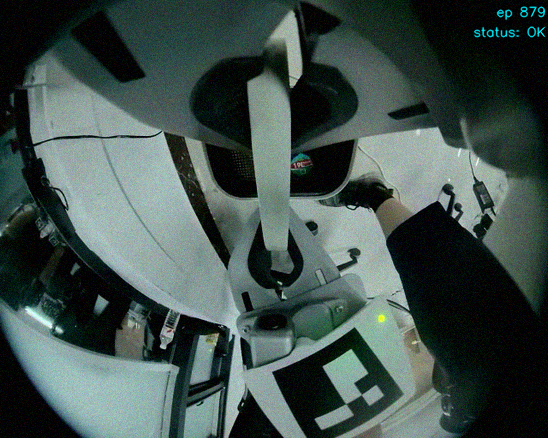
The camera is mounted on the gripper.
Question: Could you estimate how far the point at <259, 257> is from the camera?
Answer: 0.130 metres.

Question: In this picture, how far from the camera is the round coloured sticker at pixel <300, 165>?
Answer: 0.289 metres.

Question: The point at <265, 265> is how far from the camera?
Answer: 0.135 metres.

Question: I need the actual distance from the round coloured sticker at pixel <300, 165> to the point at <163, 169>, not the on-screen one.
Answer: 0.380 metres.

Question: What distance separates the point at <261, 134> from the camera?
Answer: 0.074 metres.

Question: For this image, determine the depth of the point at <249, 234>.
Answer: 0.130 metres.

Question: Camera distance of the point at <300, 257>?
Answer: 0.108 metres.

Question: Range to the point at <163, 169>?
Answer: 0.295 metres.

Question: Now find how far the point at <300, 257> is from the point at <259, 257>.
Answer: 0.045 metres.

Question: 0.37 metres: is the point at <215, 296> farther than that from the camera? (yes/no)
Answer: Yes.

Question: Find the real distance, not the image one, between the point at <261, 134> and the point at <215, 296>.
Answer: 0.712 metres.

